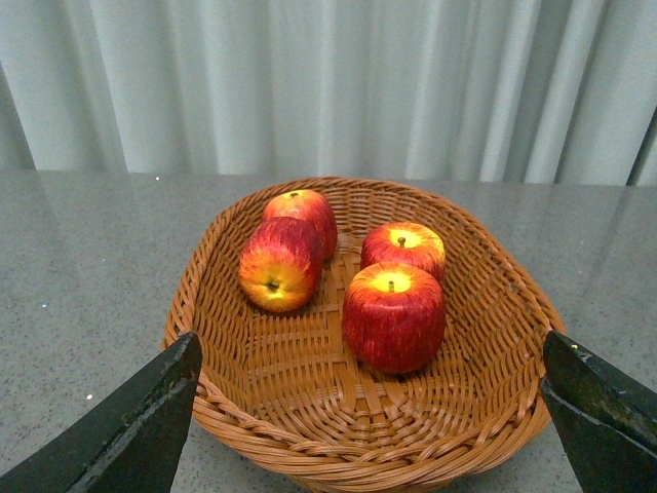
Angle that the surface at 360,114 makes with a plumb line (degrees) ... 0
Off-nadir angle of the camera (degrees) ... 62
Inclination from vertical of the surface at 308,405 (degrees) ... 88
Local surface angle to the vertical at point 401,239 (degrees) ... 80
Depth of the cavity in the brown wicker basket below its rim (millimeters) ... 56
